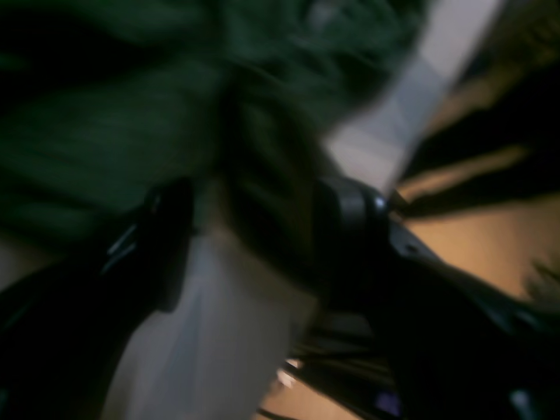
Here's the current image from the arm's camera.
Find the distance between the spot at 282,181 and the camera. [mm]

From the viewpoint of this photo, the spot at 282,181 is 164 millimeters away.

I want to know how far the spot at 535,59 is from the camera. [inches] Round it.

The spot at 535,59 is at a depth of 30 inches.

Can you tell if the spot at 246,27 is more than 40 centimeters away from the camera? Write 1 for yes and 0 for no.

0

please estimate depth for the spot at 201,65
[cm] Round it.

The estimated depth of the spot at 201,65 from the camera is 17 centimeters.

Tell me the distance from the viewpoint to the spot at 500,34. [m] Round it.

The spot at 500,34 is at a depth of 0.73 meters.

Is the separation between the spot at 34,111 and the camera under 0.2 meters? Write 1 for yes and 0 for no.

1

